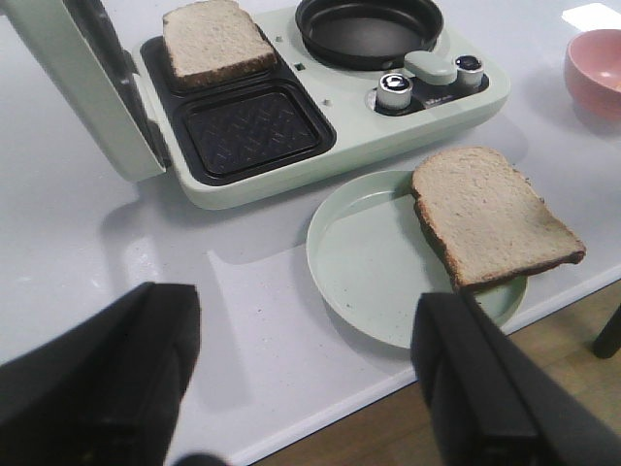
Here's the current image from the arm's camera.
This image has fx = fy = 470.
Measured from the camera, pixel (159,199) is 46.9 cm away.
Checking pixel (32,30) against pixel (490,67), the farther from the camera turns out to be pixel (490,67).
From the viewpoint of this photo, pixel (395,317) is 38.5 cm away.
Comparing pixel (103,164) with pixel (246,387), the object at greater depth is pixel (103,164).
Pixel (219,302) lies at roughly 39.8 cm from the camera.
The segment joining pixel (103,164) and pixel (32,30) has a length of 25.8 cm.
